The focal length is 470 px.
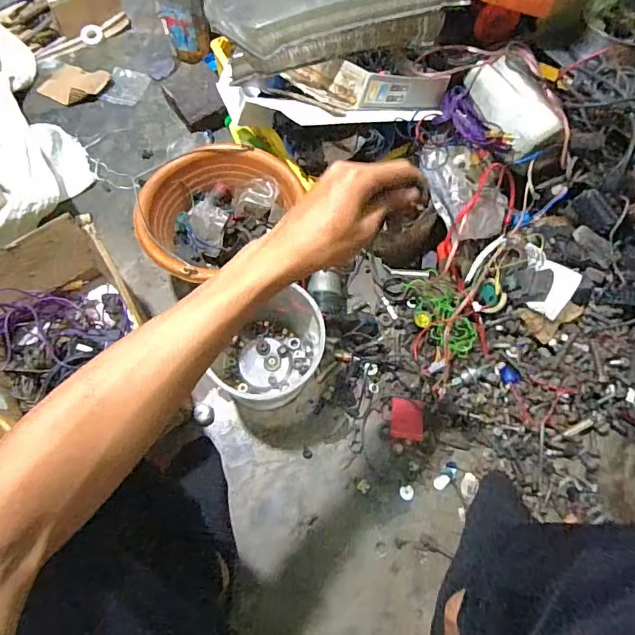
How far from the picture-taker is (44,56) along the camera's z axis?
40.46 inches

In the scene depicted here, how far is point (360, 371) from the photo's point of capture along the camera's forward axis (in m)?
0.798

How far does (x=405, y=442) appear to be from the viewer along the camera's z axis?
0.764m

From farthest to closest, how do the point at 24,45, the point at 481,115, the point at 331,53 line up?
the point at 24,45, the point at 481,115, the point at 331,53

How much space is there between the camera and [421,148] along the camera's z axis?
0.760 metres

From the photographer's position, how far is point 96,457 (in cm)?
27.3

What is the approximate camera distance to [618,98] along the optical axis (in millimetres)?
770

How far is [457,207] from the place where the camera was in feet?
2.373

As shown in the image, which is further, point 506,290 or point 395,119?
point 506,290

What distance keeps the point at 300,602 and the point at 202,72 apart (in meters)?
0.971

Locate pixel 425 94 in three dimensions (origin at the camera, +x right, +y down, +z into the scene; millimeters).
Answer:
(186, -393, 791)

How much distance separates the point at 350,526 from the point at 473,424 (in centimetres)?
23.7

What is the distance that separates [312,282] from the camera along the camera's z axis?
30.97 inches

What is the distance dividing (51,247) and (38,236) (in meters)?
0.025

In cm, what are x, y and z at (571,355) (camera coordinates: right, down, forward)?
(38.2, 4.9, 76.4)

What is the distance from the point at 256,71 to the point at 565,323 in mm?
621

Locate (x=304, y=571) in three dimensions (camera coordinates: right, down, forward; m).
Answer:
(-0.022, 0.341, 0.708)

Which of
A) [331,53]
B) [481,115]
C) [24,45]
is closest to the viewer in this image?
[331,53]

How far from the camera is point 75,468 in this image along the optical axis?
26.4cm

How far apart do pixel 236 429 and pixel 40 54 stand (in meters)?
1.007

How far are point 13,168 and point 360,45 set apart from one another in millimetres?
635

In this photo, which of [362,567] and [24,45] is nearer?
[362,567]
